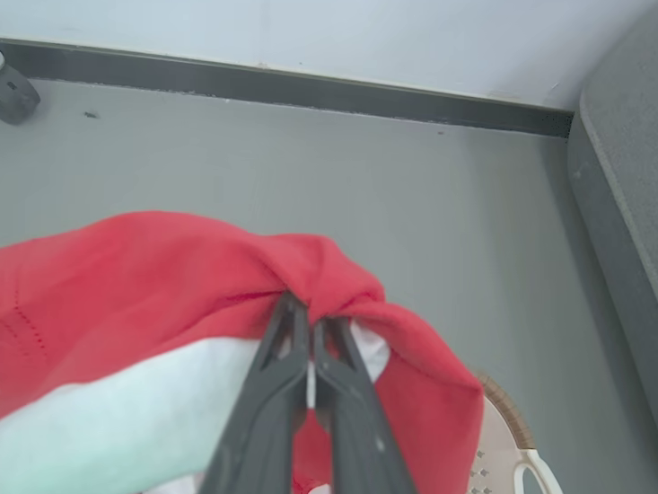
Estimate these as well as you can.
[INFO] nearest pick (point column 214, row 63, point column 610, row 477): point column 610, row 477
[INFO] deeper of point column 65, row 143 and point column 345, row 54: point column 345, row 54
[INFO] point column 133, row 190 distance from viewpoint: 45 centimeters
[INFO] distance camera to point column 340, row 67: 56 centimeters
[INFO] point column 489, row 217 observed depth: 58 centimeters
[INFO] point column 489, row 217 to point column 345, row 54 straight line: 27 centimeters
